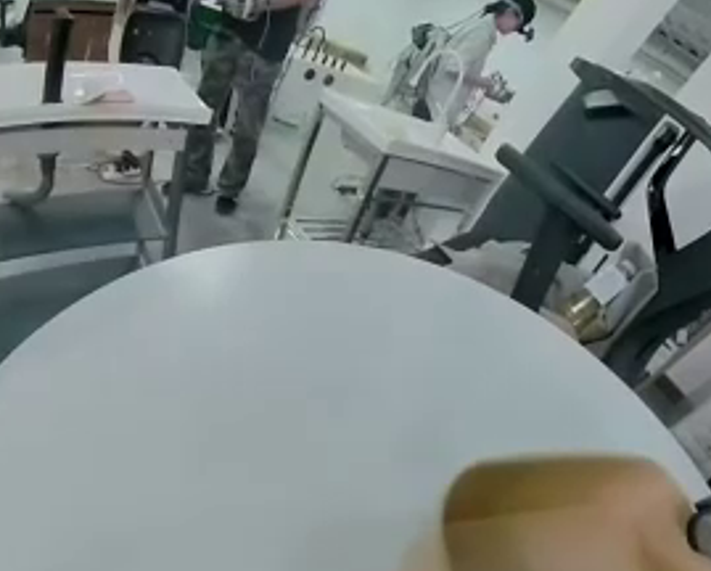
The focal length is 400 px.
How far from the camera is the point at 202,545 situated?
0.12 meters

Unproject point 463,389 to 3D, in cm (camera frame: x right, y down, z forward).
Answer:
(6.8, 6.5, 24.5)

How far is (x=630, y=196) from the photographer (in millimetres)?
1062

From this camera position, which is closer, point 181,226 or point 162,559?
point 162,559

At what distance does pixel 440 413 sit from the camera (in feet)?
0.72

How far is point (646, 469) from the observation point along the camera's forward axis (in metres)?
0.13

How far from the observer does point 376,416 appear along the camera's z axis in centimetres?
20.1

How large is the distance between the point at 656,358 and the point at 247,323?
1947mm

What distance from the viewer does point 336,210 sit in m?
2.64

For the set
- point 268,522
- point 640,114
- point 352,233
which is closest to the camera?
point 268,522

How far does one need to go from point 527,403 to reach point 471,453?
0.08 m

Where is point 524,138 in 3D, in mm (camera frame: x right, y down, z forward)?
(694, -684, 1720)

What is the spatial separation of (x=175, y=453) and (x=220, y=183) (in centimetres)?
237.8

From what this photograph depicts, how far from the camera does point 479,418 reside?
9.02 inches

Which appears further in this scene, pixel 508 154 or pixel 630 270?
pixel 630 270

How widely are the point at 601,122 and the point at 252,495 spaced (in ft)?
4.47

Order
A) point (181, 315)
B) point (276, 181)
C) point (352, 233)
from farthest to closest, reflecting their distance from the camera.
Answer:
point (276, 181) → point (352, 233) → point (181, 315)

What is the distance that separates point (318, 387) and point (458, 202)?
1656 mm

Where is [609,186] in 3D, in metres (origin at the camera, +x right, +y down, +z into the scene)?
(0.722, -0.347, 1.086)

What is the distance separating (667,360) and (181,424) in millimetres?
2002

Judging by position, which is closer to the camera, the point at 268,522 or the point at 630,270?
the point at 268,522

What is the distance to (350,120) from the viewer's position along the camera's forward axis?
154.3 centimetres

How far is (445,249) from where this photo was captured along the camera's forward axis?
872mm
